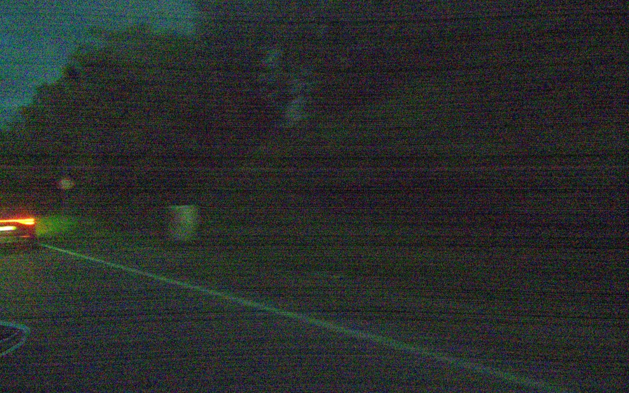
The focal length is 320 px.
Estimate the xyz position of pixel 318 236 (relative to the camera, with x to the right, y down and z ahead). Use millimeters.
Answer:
(109, 870, 8490)

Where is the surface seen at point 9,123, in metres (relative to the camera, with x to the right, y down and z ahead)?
(-41.43, -10.28, 43.70)

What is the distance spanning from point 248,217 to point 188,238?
2.50m

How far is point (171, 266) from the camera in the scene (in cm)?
797

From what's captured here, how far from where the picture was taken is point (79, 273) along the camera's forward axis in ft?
24.0

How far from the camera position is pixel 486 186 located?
624 centimetres

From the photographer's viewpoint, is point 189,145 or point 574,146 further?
point 189,145

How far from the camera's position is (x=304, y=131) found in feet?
43.5

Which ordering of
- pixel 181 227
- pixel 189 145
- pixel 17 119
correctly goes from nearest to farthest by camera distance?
1. pixel 181 227
2. pixel 189 145
3. pixel 17 119

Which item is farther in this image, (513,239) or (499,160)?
(513,239)

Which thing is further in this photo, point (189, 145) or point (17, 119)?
point (17, 119)

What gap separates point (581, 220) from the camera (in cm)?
636

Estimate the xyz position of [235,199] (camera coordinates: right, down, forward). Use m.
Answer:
(-3.30, -0.13, 13.28)

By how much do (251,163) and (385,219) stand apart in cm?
841

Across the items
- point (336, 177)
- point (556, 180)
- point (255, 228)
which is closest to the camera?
point (556, 180)

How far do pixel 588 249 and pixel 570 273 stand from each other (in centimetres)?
69

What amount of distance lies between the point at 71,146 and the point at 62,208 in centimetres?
659

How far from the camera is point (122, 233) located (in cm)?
1579

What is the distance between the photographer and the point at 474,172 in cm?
607

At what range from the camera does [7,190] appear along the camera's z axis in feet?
156

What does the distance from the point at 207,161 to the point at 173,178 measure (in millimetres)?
2559

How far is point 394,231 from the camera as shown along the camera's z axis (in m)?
7.79

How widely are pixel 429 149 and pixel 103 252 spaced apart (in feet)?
34.6
